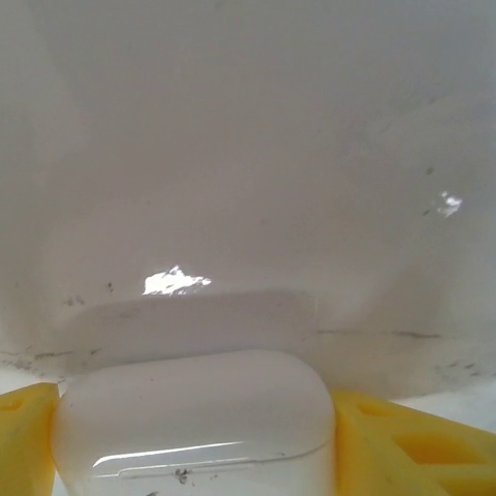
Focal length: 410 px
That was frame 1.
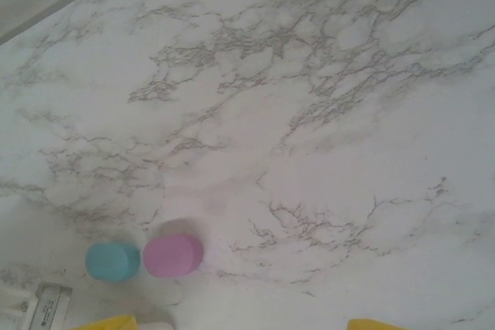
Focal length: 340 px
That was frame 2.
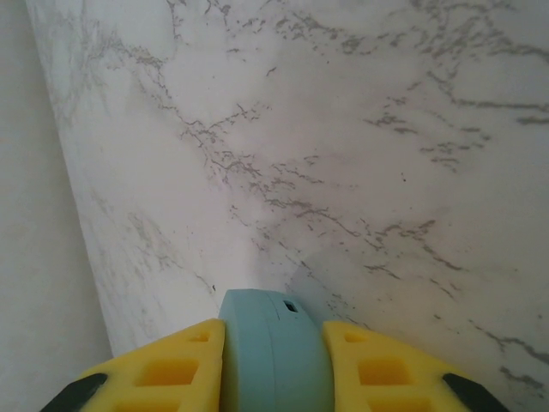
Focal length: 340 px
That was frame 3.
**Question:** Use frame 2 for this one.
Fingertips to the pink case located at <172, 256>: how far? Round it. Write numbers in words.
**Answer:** twenty-five centimetres

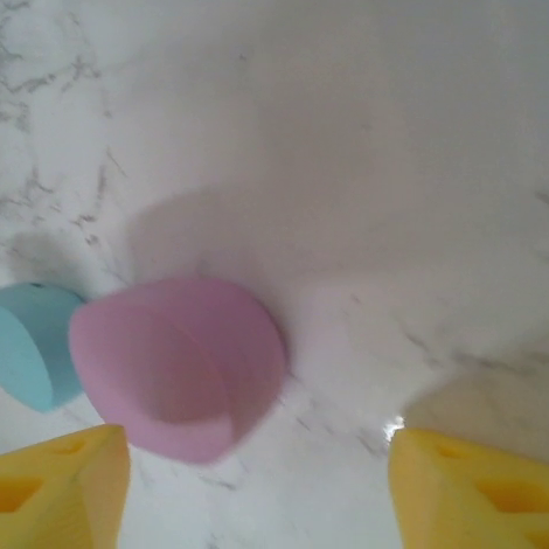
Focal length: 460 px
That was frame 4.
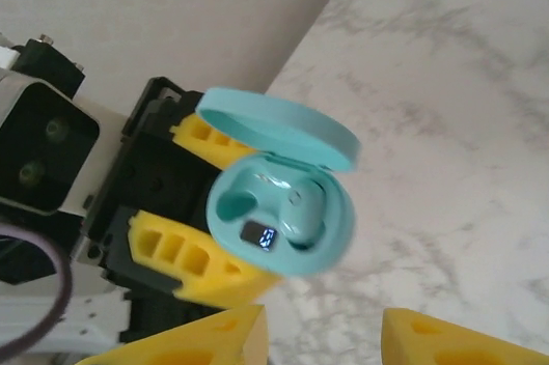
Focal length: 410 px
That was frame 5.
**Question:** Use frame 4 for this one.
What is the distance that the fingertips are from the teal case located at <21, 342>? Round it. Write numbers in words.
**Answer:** nine centimetres

